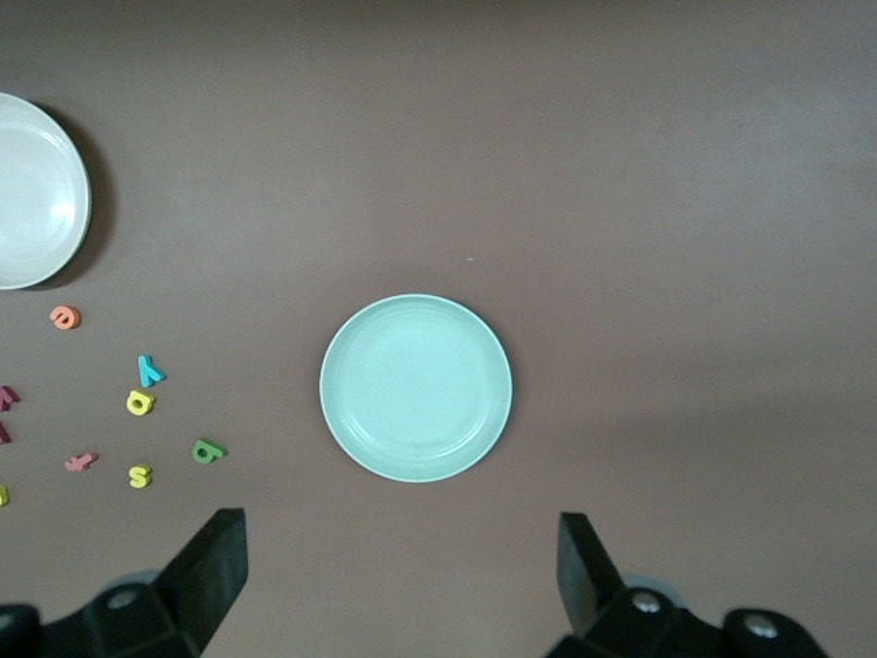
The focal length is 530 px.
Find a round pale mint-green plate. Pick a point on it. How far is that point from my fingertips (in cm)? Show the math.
Where the fingertips would meet: pixel (407, 524), depth ≈ 16.4 cm
Round pale mint-green plate: pixel (415, 377), depth ≈ 56.7 cm
Ahead = object depth − fingertip depth = 56.7 − 16.4 = 40.3 cm
Right of the fingertips ≈ -1.7 cm
Down from the fingertips ≈ -1.0 cm
Straight-line distance = √(ahead² + right² + down²) = √(40.3² + (-1.7)² + (-1.0)²) = 40.3 cm
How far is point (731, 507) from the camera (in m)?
0.572
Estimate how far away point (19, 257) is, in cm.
56.7
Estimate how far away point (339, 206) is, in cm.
55.2
